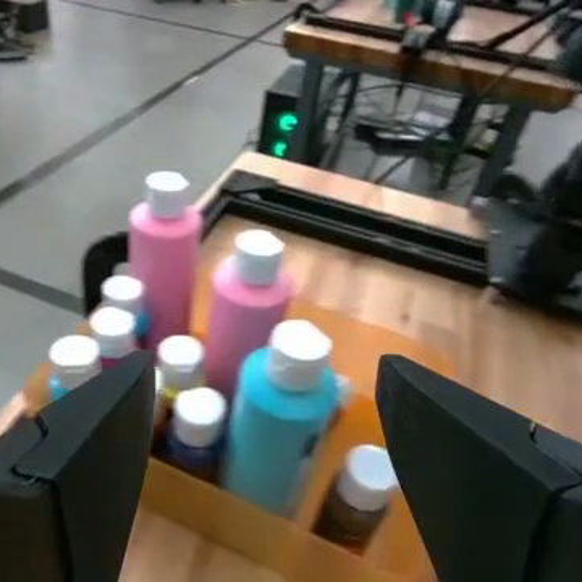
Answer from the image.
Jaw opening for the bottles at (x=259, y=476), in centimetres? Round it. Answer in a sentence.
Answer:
I'd put it at 5 centimeters.
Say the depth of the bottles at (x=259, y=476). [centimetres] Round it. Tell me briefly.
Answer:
28 centimeters.
